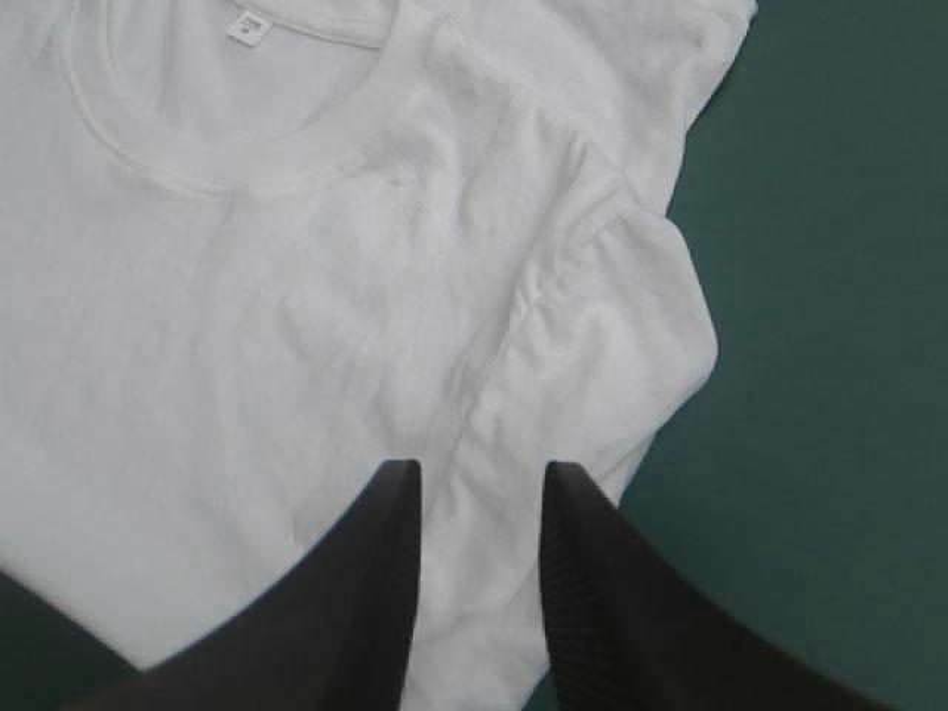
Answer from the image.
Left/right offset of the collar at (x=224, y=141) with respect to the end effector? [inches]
left: 4.2 in
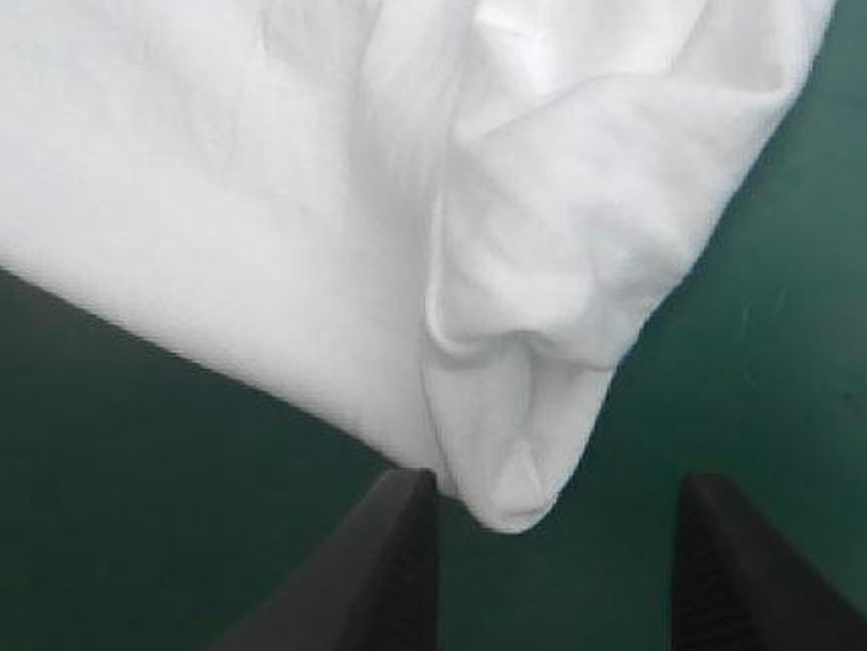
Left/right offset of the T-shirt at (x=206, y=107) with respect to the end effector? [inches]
left: 2.7 in
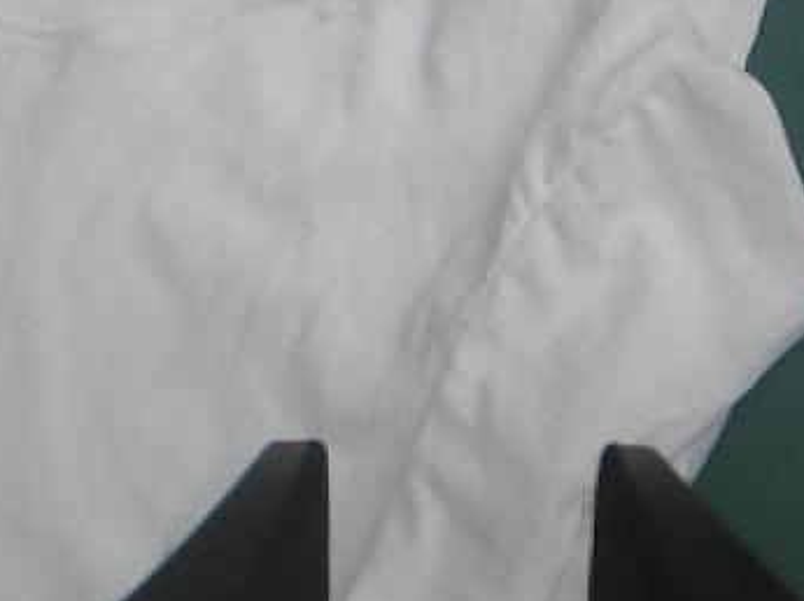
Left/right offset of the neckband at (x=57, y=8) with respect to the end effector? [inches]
left: 4.2 in
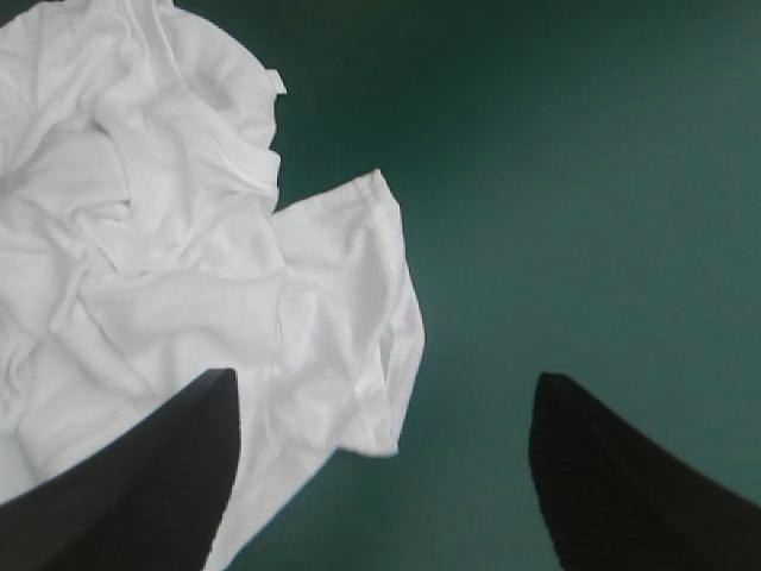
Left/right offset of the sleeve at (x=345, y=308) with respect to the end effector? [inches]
left: 0.8 in
